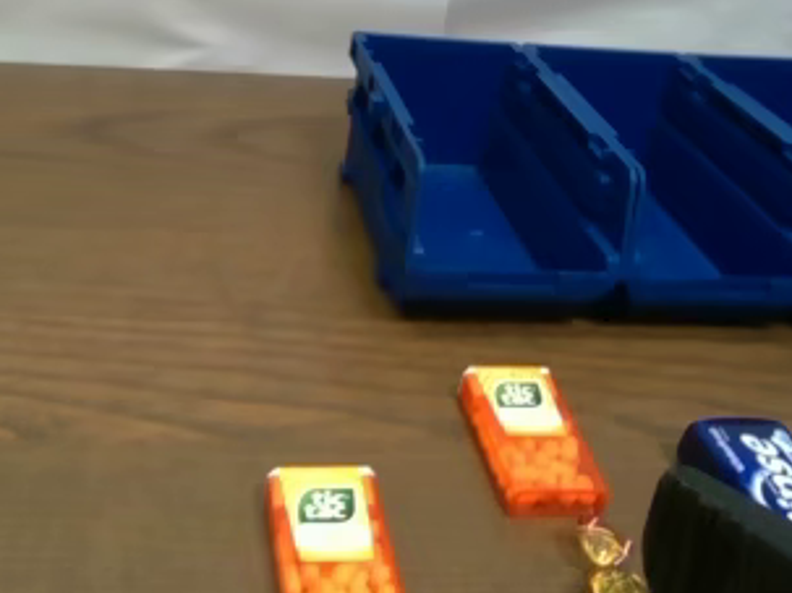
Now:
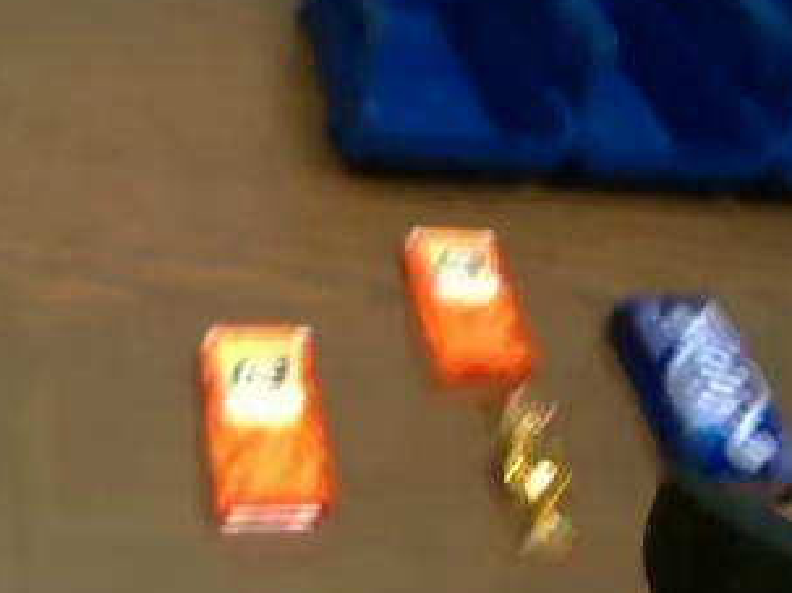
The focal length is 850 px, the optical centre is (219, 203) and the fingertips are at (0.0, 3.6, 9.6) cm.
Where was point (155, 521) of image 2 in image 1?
out of view
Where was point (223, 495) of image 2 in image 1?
out of view
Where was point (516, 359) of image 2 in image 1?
[585, 491]
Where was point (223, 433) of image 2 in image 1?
[295, 566]
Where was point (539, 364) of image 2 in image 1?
[609, 497]
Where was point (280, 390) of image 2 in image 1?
[349, 523]
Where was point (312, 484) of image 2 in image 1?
out of view
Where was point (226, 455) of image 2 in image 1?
[299, 588]
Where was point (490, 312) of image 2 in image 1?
[553, 444]
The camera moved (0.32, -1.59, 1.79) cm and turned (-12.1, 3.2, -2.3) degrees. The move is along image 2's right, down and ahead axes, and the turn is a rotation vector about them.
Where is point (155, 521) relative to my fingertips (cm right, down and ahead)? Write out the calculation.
Match in image 1: out of view, so can't triangulate
Depth ≈ 26.1 cm
Right of the camera = (x - centre x) × depth / focal length = (155 - 219) × 26.1 / 850 = -2.0 cm
Down from the camera = (y - centre y) × depth / focal length = (521 - 203) × 26.1 / 850 = 9.8 cm
Offset = (right, down, depth) - fingertips = (-2.0, 9.8, 26.1) - (0.0, 3.6, 9.6) = (-2.0, 6.2, 16.5) cm
Would the fingertips close on that exact spot? no
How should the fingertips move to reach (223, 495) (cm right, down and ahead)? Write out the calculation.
Match in image 1: out of view, so can't triangulate
Depth ≈ 26.1 cm
Right of the camera = (x - centre x) × depth / focal length = (223 - 219) × 26.1 / 850 = 0.1 cm
Down from the camera = (y - centre y) × depth / focal length = (495 - 203) × 26.1 / 850 = 9.0 cm
Offset = (right, down, depth) - fingertips = (0.1, 9.0, 26.1) - (0.0, 3.6, 9.6) = (0.1, 5.4, 16.5) cm
Would the fingertips close on that exact spot? no
